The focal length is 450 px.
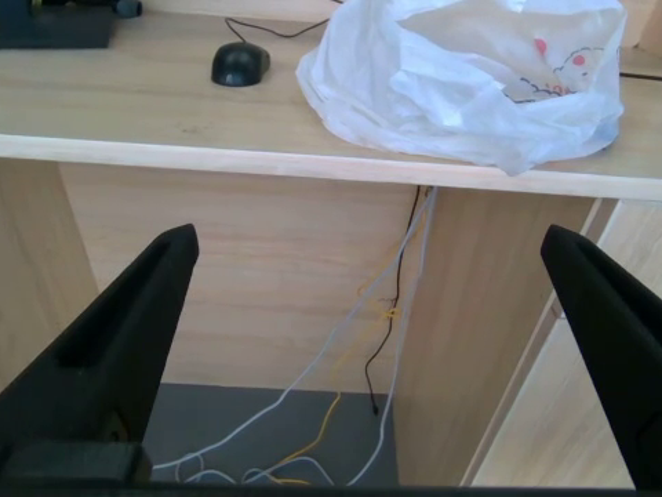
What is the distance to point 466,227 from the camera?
671 millimetres

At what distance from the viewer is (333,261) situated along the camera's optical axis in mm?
957

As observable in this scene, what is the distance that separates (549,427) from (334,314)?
1.896ft

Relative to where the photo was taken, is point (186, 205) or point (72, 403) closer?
point (72, 403)

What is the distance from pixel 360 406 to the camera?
1168mm

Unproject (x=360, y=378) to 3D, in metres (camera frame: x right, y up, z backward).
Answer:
(0.075, -0.344, -1.177)

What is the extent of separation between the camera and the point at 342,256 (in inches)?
37.31

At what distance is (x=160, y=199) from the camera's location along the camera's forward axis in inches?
35.04

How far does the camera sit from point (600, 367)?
3.97 inches

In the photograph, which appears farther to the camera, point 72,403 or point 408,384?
point 408,384

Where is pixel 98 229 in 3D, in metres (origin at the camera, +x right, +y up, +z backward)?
(-0.481, 0.037, -0.940)

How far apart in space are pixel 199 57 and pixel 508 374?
51.5cm

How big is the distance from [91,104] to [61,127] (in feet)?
0.189

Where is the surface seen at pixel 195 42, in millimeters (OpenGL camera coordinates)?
(-174, 262, -584)

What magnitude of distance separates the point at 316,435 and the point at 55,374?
44.50 inches

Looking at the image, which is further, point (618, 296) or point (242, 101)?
point (242, 101)

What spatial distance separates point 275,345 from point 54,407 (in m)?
1.084

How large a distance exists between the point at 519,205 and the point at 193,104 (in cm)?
35.8

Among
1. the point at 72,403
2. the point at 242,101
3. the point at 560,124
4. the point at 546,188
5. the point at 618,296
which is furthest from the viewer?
the point at 242,101

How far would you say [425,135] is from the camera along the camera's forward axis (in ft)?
0.961

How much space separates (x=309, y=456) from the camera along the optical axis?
3.552 ft

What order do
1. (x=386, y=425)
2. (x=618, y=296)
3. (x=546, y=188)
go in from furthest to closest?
(x=386, y=425)
(x=546, y=188)
(x=618, y=296)

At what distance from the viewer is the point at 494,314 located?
56.3 cm
